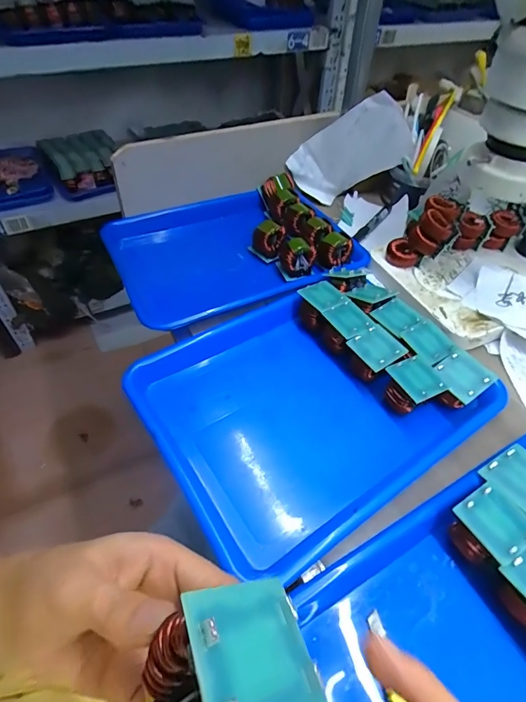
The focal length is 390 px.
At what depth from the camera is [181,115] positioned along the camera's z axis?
1344mm

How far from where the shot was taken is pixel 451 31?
138.4 centimetres

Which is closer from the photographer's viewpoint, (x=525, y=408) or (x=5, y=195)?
(x=525, y=408)

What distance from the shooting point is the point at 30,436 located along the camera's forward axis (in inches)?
52.14

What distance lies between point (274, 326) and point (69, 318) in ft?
3.980

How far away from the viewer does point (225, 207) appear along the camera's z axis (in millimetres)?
637

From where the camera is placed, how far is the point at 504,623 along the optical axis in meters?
0.288

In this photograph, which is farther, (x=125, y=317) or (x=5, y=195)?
(x=125, y=317)

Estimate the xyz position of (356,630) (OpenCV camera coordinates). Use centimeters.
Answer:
(6.7, 20.1, 27.8)

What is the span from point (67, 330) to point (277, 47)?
3.867 feet

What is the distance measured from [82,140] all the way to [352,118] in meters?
1.164

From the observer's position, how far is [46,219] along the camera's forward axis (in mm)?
1144

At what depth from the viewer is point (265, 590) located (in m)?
0.141

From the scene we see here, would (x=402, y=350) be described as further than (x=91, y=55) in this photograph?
No

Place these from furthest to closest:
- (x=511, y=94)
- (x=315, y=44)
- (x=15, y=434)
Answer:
(x=15, y=434) → (x=315, y=44) → (x=511, y=94)

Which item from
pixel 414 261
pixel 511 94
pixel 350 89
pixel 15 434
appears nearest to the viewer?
pixel 511 94

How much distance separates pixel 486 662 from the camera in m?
0.274

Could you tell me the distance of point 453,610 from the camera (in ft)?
0.962

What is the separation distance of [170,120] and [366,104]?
3.230 ft

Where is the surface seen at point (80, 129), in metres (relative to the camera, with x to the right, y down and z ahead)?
(-0.609, -0.739, 1.288)

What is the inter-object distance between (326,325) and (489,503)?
0.235 m

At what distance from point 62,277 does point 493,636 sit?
4.689 ft

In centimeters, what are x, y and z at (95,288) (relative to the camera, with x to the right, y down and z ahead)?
(-59.9, -22.3, 138.1)
